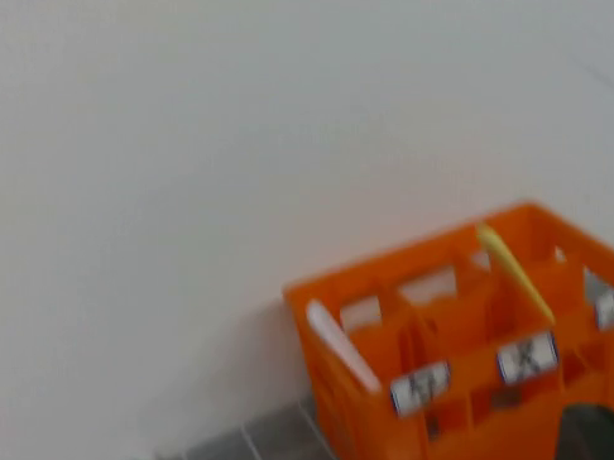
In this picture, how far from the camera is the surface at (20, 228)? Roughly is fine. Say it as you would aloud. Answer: Forty-seven centimetres.
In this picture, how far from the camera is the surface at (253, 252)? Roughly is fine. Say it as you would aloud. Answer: Fifty-four centimetres.
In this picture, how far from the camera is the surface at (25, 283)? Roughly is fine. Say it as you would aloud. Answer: Forty-nine centimetres.
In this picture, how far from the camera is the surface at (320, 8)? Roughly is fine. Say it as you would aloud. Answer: Forty-nine centimetres.
